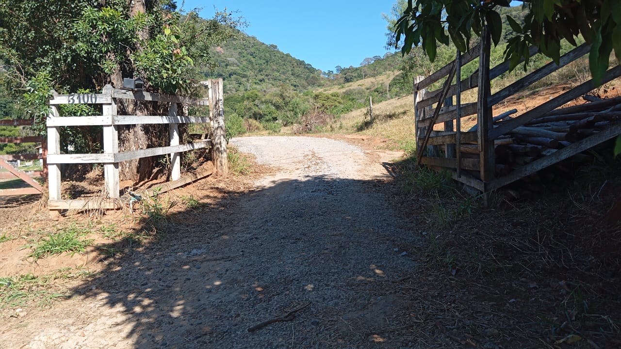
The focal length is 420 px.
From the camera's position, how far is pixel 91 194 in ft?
27.3

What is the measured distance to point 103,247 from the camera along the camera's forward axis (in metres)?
5.23

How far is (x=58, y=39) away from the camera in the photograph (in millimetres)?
8328

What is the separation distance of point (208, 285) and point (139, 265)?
1137 millimetres

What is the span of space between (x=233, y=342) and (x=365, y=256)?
197cm

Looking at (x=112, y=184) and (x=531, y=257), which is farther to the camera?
(x=112, y=184)

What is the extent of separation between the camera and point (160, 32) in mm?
9133

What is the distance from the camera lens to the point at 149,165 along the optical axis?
29.1ft

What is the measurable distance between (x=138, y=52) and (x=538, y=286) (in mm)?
7194

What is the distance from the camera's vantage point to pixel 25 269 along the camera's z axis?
4727 mm

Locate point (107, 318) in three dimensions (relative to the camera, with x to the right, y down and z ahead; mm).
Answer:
(-1729, 1232, 3600)

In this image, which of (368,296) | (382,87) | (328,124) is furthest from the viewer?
(382,87)

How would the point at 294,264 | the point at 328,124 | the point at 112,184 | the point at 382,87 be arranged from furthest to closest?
the point at 382,87 > the point at 328,124 > the point at 112,184 > the point at 294,264

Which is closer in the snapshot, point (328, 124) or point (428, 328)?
point (428, 328)

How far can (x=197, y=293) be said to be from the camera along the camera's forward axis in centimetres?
398

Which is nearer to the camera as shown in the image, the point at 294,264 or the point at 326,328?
the point at 326,328

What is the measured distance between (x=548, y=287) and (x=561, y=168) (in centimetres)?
204

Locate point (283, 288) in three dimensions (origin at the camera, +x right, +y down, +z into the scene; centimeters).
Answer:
(-26, 108, 397)

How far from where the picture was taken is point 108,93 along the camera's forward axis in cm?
627

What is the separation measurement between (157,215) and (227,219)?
102cm

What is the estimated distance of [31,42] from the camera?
895cm

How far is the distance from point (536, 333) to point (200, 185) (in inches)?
270

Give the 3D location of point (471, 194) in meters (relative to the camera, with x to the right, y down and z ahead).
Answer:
(2.24, 0.27, 5.88)
